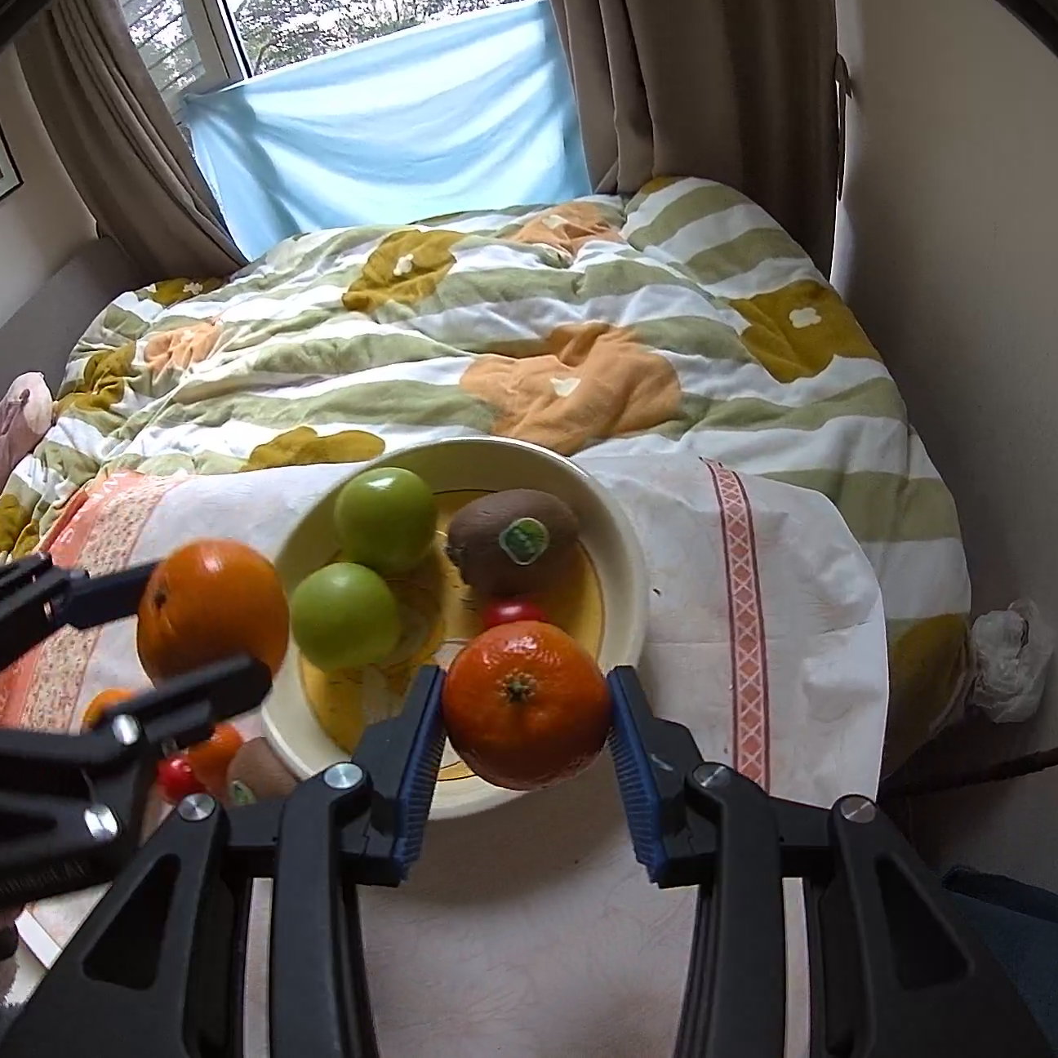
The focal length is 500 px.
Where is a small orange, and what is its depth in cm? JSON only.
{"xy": [527, 705], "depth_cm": 9.8}
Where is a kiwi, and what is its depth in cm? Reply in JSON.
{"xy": [515, 540], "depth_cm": 21.9}
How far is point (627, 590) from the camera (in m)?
0.215
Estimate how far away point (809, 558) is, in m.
0.225
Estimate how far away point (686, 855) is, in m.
0.064
